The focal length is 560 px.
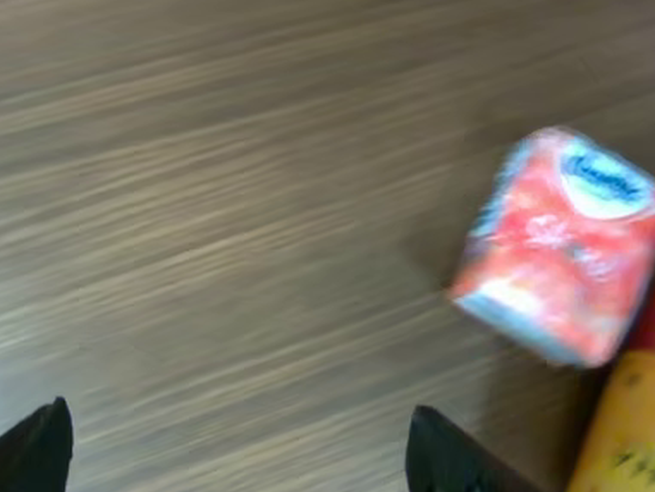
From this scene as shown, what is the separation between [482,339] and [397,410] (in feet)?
0.142

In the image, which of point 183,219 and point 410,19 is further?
point 410,19

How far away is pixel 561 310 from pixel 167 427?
0.142m

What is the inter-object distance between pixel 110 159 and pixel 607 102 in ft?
0.699

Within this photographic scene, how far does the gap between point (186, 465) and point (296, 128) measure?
133 mm

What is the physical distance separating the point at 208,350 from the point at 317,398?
0.043 meters

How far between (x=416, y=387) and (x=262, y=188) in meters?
0.095

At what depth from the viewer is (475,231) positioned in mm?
233

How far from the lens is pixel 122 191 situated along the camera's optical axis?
7.88 inches

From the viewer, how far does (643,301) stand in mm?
244

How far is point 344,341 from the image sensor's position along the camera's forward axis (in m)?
0.214

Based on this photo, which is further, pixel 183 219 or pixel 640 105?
pixel 640 105

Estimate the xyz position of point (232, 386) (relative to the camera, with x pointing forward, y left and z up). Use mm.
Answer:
(200, 34, -51)

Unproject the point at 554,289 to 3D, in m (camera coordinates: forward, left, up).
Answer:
(0.208, -0.077, -0.015)

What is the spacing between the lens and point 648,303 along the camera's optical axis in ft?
0.727

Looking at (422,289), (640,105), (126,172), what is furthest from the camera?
(640,105)

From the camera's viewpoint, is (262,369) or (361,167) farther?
(361,167)

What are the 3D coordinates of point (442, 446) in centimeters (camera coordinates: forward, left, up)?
(8.3, -1.6, -2.8)

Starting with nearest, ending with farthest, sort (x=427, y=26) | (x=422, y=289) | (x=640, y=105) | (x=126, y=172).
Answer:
(x=126, y=172) < (x=422, y=289) < (x=427, y=26) < (x=640, y=105)

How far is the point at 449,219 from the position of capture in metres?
0.232

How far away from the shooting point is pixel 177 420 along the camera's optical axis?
19.3cm

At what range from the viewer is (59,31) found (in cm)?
20.3

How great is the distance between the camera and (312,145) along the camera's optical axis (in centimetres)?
22.3
